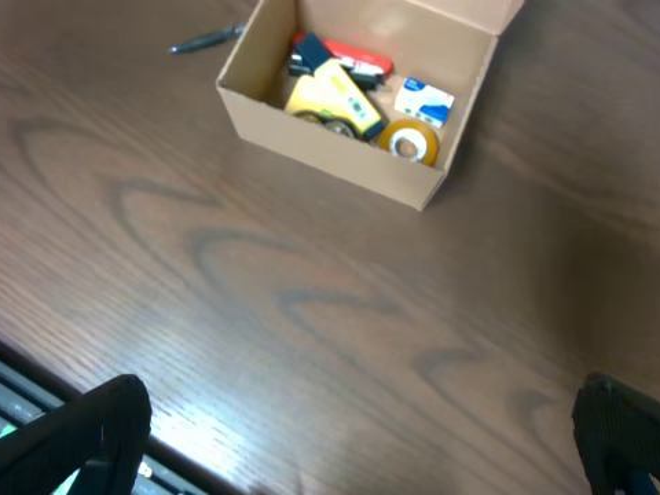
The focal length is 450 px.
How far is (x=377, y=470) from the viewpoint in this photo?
0.38 metres

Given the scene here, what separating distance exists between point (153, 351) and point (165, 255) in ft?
0.28

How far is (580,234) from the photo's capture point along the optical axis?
1.392 feet

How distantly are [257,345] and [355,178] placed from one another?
17.5cm

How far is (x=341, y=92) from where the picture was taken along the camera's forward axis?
42.7 centimetres

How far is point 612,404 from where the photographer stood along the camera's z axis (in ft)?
0.25

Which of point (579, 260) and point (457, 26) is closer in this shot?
point (457, 26)

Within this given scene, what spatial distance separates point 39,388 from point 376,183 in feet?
1.08

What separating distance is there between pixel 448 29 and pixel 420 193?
14.0 centimetres

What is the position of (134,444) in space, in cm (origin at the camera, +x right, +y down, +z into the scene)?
(-4.1, 4.2, 9.6)

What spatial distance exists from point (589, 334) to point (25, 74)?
60.2cm

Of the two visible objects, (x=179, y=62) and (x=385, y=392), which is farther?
(x=179, y=62)

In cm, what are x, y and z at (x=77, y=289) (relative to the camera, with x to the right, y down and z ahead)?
(-22.5, 3.8, 41.1)

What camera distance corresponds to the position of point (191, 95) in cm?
45.1

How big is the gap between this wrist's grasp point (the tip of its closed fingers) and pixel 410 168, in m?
0.27

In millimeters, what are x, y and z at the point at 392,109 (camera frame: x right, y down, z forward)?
(63, -138, 442)

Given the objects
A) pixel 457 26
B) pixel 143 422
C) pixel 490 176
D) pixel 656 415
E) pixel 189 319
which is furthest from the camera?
pixel 490 176

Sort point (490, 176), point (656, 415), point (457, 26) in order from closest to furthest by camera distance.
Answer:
point (656, 415) < point (457, 26) < point (490, 176)

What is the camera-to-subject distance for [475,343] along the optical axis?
0.40m

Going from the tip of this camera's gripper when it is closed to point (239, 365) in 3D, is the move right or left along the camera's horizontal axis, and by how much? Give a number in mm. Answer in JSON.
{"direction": "left", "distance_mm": 83}

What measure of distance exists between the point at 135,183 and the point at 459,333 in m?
0.33

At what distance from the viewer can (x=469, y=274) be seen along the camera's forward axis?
415 mm

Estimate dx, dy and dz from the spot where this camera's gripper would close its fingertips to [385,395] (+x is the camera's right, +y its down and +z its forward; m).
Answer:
(0.044, 0.096, 0.297)

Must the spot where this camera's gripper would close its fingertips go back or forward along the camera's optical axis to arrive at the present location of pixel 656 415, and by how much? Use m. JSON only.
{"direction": "back", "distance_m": 0.027}

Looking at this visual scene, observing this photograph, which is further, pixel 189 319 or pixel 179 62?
pixel 179 62

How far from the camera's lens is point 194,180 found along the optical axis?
1.417ft

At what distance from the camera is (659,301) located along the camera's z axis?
41.1cm
